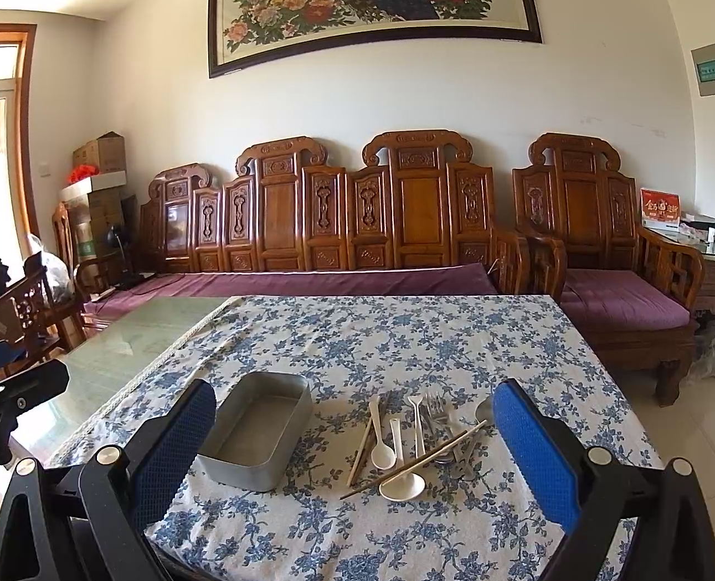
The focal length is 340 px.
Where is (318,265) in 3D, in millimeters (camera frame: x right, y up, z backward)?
(-194, 126, -1675)

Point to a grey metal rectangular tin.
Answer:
[260,431]

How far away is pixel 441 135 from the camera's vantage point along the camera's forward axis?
1437mm

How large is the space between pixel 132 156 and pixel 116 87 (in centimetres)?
62.4

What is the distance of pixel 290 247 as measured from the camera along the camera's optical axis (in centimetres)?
169.1

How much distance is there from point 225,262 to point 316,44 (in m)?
1.278

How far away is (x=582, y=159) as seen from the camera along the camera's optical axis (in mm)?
1301

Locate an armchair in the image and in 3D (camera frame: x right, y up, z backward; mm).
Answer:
(617, 270), at (1246, 94, -1283)

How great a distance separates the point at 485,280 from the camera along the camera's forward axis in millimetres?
1309

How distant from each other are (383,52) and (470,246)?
1.050m

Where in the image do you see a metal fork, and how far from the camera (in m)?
[435, 406], 0.523 m

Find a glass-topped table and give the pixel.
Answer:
[135, 342]

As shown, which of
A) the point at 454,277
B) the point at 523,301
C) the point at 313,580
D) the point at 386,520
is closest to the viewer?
the point at 313,580

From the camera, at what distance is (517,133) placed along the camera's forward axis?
138.8cm

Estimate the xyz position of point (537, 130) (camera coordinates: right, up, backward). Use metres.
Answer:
(0.874, 0.771, -1.357)

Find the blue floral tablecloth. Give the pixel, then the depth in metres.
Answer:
[412,337], 0.745 metres

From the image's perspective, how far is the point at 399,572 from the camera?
0.863 feet

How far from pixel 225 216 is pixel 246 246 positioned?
0.722ft

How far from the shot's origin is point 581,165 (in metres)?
1.308

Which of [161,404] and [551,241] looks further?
[551,241]

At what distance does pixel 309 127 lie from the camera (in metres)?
1.591

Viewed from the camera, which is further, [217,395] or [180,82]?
[180,82]
